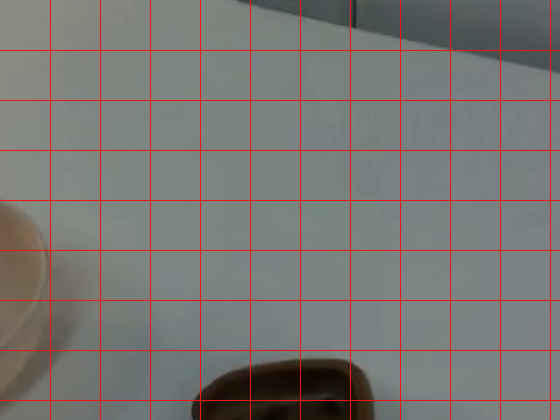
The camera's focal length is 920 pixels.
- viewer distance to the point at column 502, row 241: 57.8 centimeters
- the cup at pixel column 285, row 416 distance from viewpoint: 49.3 centimeters
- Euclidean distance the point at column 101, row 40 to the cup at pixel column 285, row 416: 38.2 centimeters
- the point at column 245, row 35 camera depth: 74.2 centimeters
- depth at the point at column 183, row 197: 62.0 centimeters
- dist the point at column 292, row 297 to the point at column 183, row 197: 11.5 centimeters
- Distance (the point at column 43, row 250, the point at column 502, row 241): 27.7 centimeters
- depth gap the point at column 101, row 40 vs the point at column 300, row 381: 25.5 centimeters
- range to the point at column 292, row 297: 55.5 centimeters
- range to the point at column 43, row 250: 49.3 centimeters
